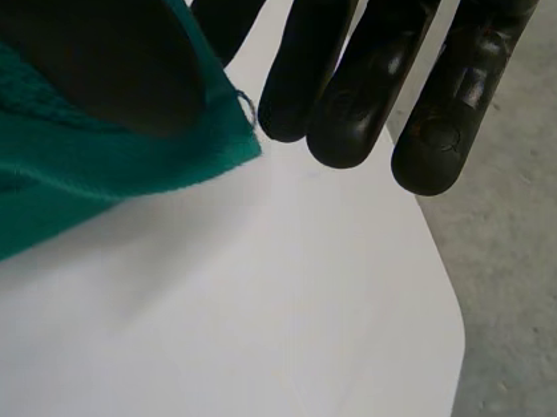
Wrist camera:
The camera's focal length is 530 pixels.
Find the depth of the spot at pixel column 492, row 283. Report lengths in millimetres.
571 millimetres.

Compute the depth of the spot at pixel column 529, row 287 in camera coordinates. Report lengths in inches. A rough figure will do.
22 inches.

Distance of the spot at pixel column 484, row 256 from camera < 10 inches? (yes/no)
No.

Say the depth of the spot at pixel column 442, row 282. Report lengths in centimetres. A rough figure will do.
56 centimetres.

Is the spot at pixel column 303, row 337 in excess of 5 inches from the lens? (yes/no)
Yes.

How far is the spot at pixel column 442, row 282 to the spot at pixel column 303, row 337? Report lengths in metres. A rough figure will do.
0.31 metres.

